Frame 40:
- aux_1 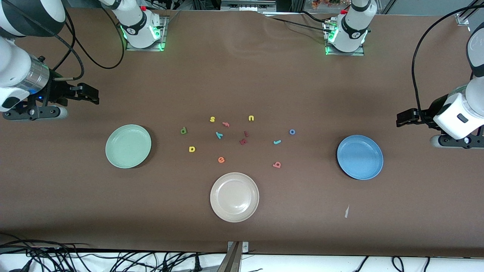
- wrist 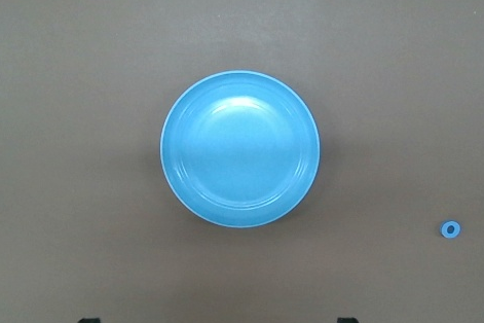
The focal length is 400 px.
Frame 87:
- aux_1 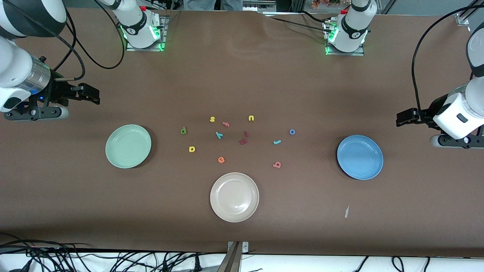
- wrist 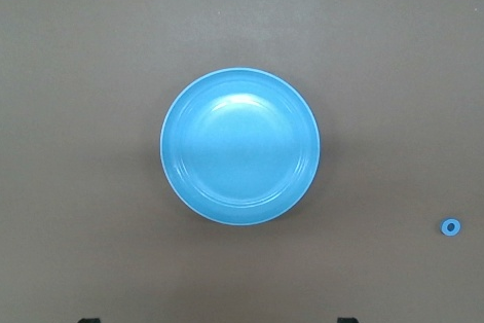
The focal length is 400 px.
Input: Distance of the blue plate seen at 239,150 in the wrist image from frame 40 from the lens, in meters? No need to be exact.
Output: Close to 0.51 meters.
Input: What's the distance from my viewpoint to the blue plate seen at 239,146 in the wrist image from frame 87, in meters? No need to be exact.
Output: Close to 0.51 meters.
